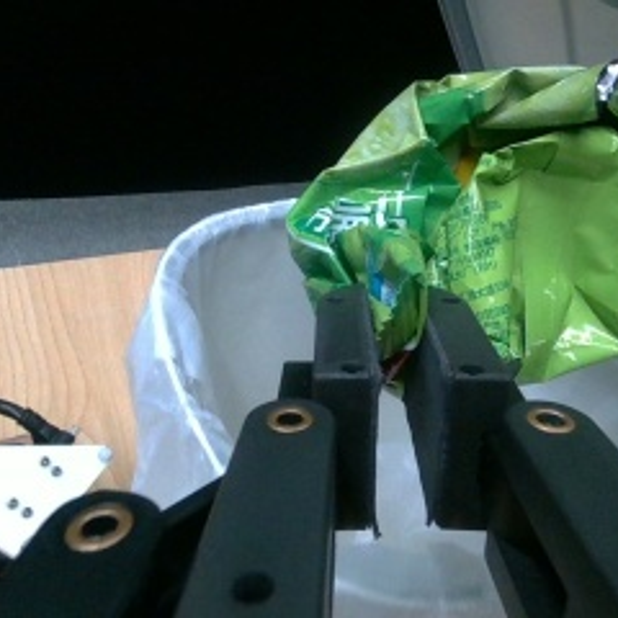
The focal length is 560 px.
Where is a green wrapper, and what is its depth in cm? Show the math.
Location: (590, 222)
Opposite edges: (551, 67), (563, 371)
Span in the image = sqrt((563 - 551)^2 + (371 - 67)^2) = 304 px
Physical span ≈ 6.8 cm
Distance from the camera = focal length * physical span / span in the image = 560 * 6.8 / 304 = 12.5 cm
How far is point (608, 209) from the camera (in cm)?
12.3
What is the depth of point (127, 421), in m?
0.436
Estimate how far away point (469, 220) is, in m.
0.125
